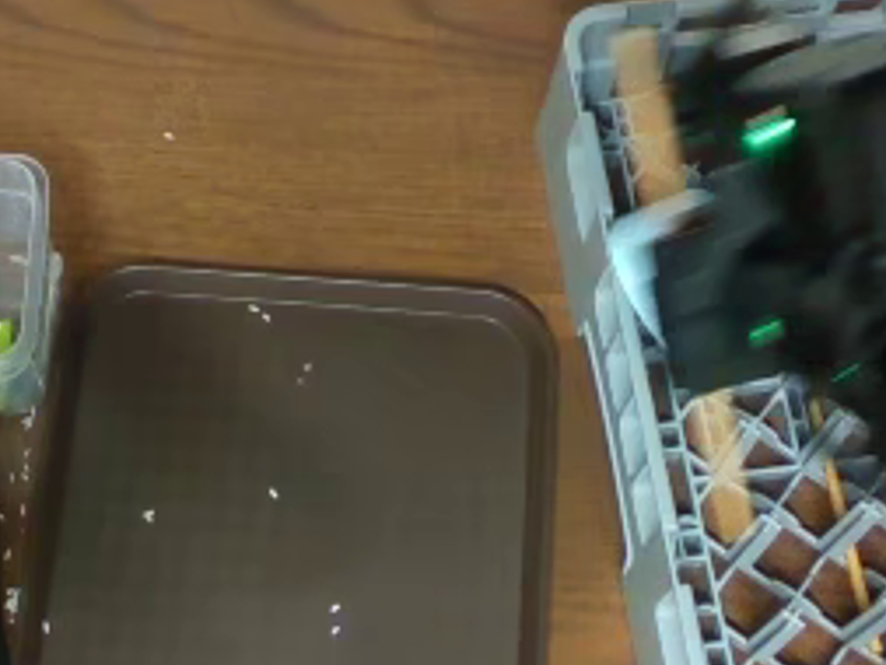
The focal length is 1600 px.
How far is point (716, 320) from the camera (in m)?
0.62
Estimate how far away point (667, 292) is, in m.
0.61
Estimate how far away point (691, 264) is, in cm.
61.0
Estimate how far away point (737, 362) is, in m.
0.62
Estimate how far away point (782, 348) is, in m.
0.56
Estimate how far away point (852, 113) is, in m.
0.48
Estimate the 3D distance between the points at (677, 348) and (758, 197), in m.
0.07
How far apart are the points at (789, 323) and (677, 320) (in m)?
0.07
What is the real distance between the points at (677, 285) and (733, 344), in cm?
3.2
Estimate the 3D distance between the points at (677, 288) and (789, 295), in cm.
5.7
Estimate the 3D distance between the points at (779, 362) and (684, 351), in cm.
4.8
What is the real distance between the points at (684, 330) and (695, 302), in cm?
1.1
